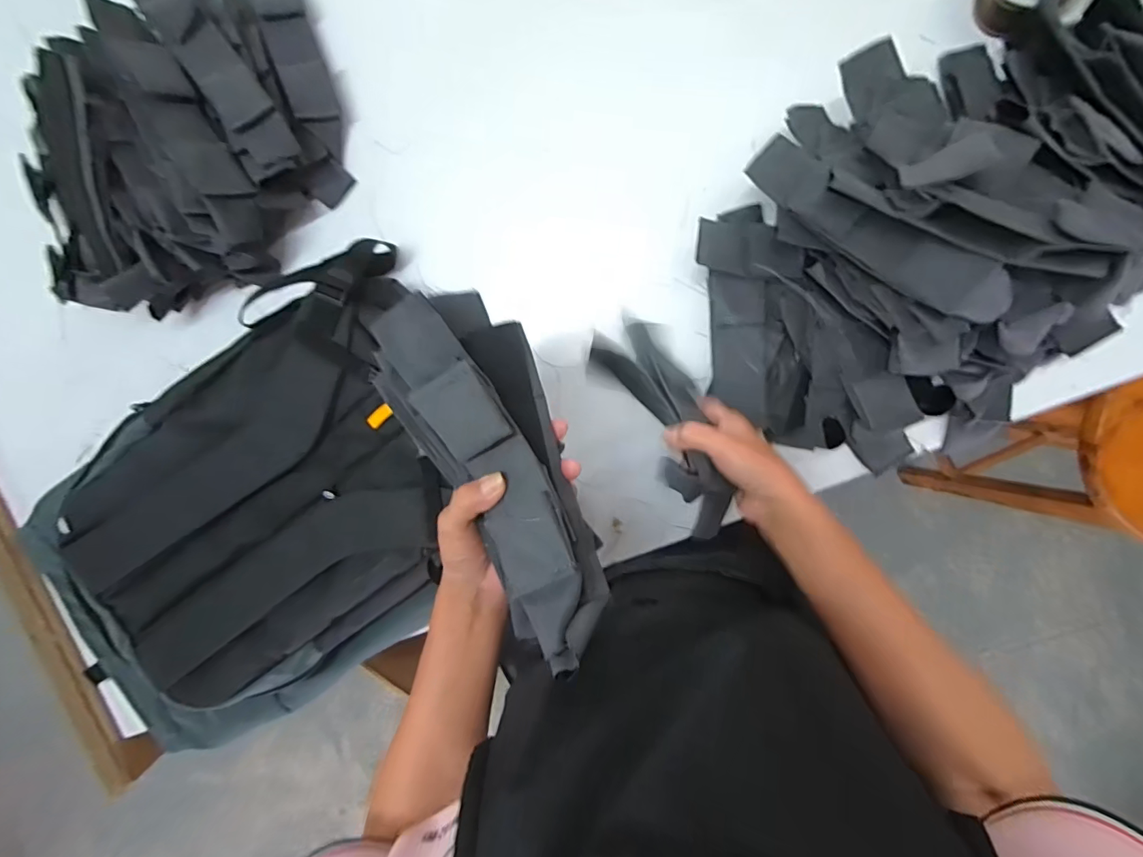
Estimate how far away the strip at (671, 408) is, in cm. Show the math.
Opposite edges: (596, 333), (716, 535)
Actual size ≈ 21.3 cm
Size in the image = √((716 - 596)² + (535 - 333)²) = 235 px
Focal length ≈ 490 px
Depth = focal length × actual size / size in the image = 490 × 21.3 / 235 = 44.4 cm
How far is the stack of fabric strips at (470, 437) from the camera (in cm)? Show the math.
Opposite edges: (401, 295), (592, 635)
Actual size ≈ 24.5 cm
Size in the image = √((592 - 401)² + (635 - 295)²) = 390 px
Depth = focal length × actual size / size in the image = 490 × 24.5 / 390 = 30.8 cm
